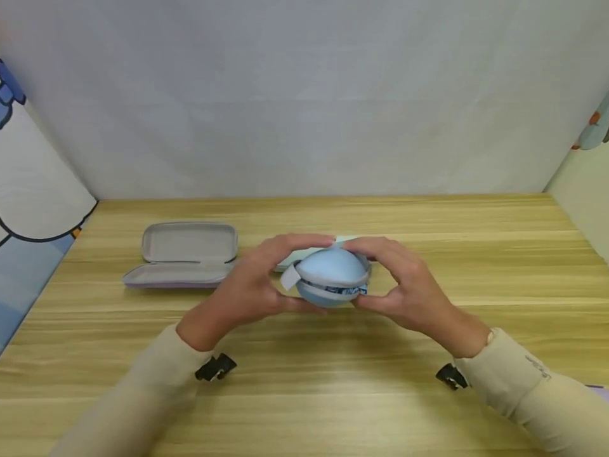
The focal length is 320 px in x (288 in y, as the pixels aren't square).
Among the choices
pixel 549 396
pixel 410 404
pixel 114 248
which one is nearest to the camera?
pixel 549 396

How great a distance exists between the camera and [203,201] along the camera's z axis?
720 millimetres

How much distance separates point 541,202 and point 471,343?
1.739 feet

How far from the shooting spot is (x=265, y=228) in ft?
2.18

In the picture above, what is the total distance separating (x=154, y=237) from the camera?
0.61 m

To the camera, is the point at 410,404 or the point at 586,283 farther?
the point at 586,283

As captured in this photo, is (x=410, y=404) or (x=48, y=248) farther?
(x=48, y=248)

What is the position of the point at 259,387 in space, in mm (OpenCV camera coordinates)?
(-62, 246, 450)

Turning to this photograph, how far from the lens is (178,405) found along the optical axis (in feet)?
1.08

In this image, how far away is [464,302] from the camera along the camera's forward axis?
0.55 metres

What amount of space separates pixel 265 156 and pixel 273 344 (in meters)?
0.41

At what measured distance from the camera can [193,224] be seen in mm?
623

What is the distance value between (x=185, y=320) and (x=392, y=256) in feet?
0.80

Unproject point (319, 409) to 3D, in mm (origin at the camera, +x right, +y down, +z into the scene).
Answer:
(19, 268, 430)

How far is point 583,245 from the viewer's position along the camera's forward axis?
623mm

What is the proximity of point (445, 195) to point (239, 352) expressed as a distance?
1.842 feet

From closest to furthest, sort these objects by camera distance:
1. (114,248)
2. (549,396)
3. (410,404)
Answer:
(549,396), (410,404), (114,248)

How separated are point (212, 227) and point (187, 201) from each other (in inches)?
5.58

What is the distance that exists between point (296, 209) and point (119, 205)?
39.6 cm

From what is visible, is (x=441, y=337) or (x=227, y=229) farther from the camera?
(x=227, y=229)

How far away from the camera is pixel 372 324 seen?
49.7cm

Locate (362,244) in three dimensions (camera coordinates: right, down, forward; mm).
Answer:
(69, 21, 383)

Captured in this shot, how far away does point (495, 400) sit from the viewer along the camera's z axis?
33.5cm
